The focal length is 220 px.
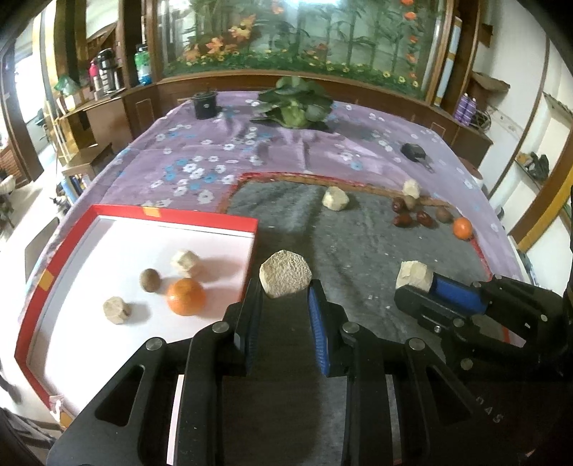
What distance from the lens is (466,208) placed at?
328 mm

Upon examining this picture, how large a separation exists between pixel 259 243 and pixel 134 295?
0.15 meters

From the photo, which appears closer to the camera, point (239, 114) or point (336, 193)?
point (336, 193)

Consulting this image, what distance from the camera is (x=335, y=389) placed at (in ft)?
0.49

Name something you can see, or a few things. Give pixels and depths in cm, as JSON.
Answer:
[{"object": "red-rimmed white tray", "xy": [229, 223], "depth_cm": 22.8}, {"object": "leafy plant", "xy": [295, 102], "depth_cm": 39.2}, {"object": "purple floral cloth", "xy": [201, 157], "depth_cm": 35.4}, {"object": "beige lumpy chunk", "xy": [285, 273], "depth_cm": 11.2}, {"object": "brown nut", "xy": [149, 280], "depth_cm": 17.1}, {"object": "black jar", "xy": [205, 104], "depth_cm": 44.7}]

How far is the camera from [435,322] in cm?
9.2

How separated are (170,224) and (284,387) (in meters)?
0.21

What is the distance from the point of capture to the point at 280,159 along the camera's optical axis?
0.36 metres

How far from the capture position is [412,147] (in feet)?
1.33

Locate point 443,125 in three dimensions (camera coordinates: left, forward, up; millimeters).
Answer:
(-1082, 1069, 734)

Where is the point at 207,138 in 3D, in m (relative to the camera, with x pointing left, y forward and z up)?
(0.155, 0.402, 0.195)

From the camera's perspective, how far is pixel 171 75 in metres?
1.02

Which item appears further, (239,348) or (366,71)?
(366,71)

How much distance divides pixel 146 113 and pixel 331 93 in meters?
1.21

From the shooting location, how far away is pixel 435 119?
1.08 m

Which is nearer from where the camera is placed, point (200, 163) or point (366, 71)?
point (200, 163)

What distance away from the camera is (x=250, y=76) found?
1.04 metres

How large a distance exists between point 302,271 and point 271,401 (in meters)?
0.12
